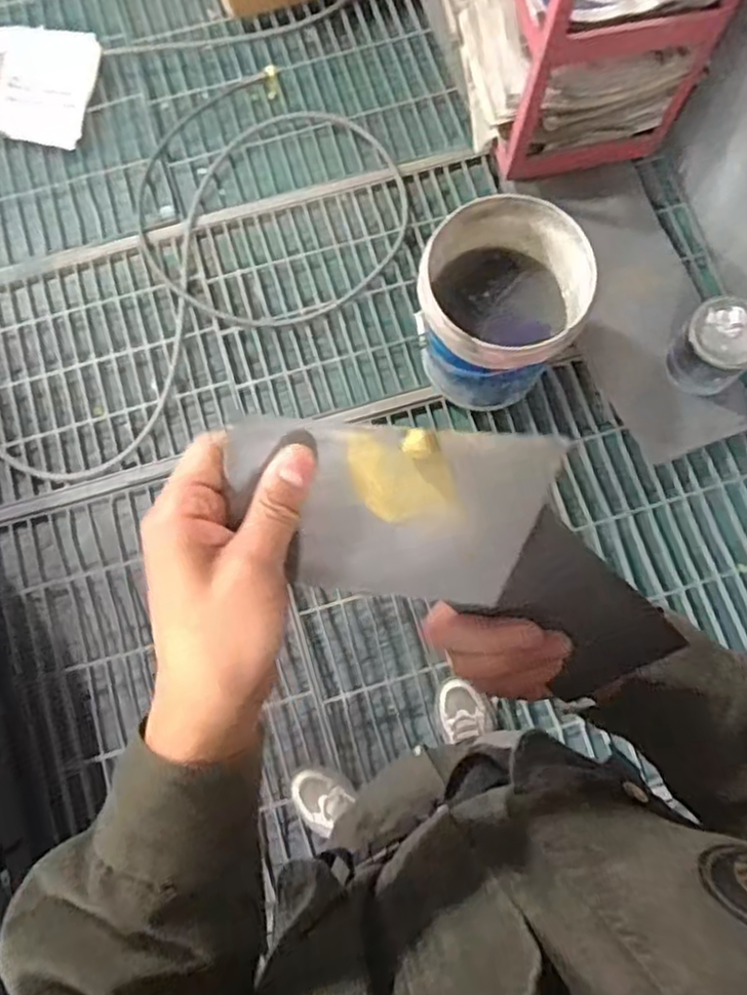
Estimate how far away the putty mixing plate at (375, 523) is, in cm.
31.3
